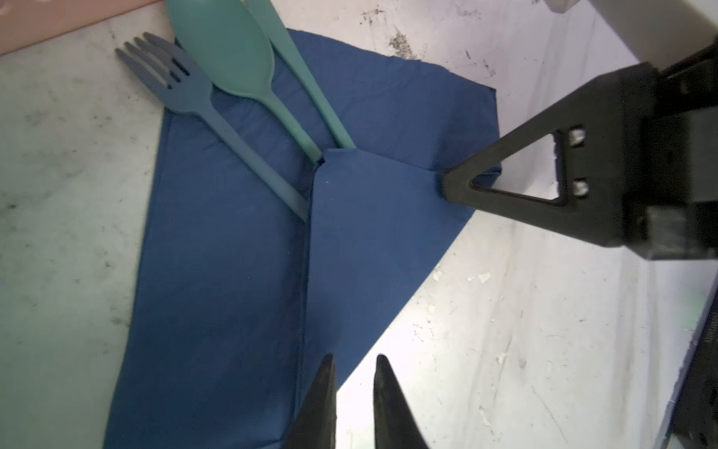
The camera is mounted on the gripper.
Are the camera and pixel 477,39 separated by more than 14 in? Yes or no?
No
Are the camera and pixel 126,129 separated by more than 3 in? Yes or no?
Yes
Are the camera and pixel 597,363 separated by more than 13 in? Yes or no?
No
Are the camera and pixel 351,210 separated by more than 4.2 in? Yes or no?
Yes
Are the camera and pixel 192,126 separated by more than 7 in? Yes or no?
No
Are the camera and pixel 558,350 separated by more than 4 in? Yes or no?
Yes
